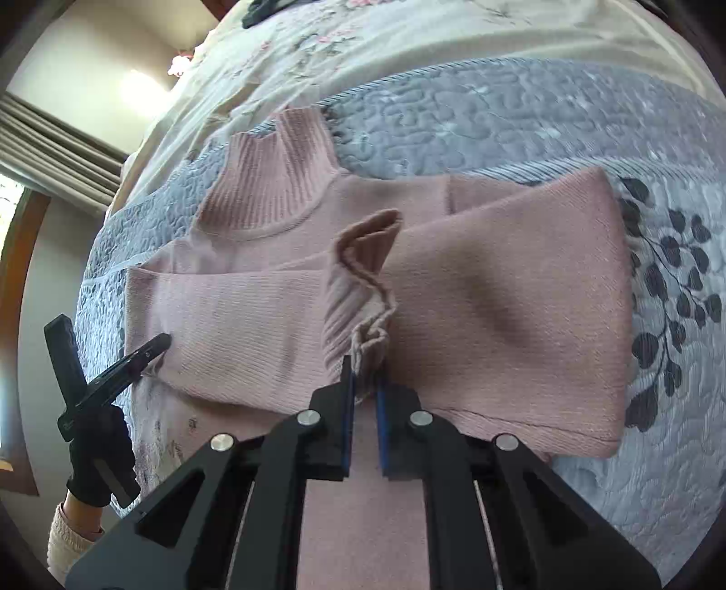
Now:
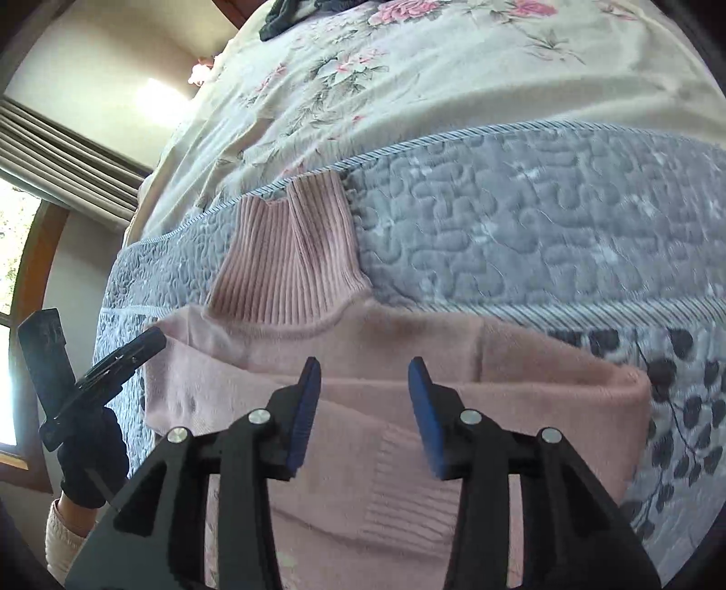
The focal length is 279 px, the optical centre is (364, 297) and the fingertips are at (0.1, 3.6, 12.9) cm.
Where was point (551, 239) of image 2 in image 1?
[501, 128]
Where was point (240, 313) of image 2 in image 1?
[228, 224]
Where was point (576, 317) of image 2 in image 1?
[532, 170]
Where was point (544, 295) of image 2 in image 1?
[501, 160]
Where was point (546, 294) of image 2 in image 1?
[503, 160]
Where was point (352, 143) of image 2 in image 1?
[332, 85]
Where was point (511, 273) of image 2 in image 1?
[470, 151]
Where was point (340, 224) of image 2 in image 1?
[322, 139]
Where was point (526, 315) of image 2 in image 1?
[487, 174]
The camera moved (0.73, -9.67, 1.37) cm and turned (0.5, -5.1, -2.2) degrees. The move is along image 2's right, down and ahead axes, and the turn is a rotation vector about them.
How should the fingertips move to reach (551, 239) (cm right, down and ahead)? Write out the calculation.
Same point in image 1: (501, 128)
Lens distortion: too large to triangulate
Depth ≈ 15.8 cm
Right of the camera ≈ 12.9 cm
Down from the camera ≈ -4.0 cm
From the fingertips = (right, down, depth) - fingertips = (12.9, -4.0, 15.8) - (0.1, 3.6, 12.9) = (12.8, -7.6, 2.9) cm
Would the fingertips close on that exact spot? no
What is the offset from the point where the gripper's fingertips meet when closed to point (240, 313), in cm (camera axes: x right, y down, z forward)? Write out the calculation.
Same point in image 1: (228, 224)
Lens distortion: too large to triangulate
Depth ≈ 25.8 cm
Right of the camera ≈ -12.3 cm
Down from the camera ≈ 1.6 cm
From the fingertips = (right, down, depth) - fingertips = (-12.3, 1.6, 25.8) - (0.1, 3.6, 12.9) = (-12.4, -2.0, 12.9) cm
Would the fingertips close on that exact spot? no
